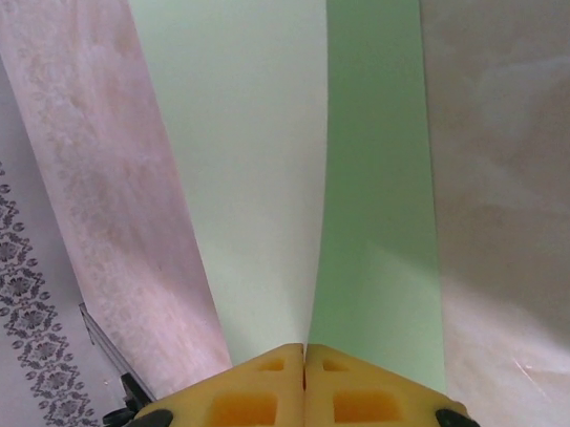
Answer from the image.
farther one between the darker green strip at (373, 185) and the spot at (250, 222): the spot at (250, 222)
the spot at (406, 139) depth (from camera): 0.10m
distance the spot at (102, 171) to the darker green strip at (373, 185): 0.27m
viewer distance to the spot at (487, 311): 0.10m
